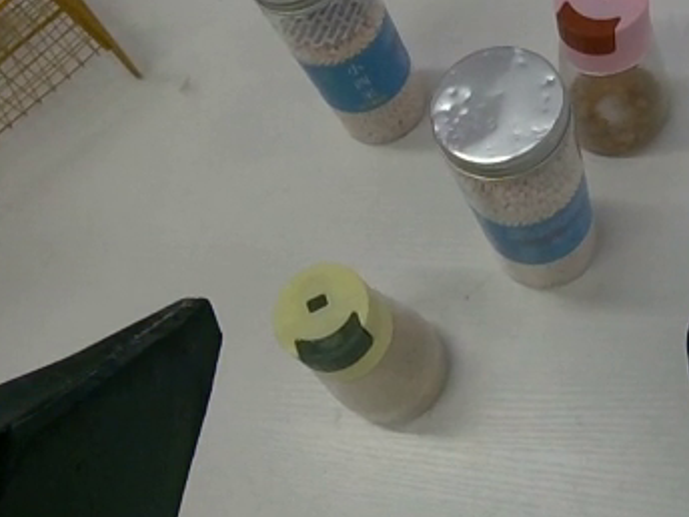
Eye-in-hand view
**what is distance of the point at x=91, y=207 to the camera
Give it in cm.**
About 57.5 cm

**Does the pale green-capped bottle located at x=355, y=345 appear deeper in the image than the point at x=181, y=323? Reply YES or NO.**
YES

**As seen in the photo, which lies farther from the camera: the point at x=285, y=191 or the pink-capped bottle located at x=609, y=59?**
The point at x=285, y=191

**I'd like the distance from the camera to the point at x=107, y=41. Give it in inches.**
About 23.5 in

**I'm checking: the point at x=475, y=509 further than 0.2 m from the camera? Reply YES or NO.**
YES

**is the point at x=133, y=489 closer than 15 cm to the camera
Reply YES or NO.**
YES

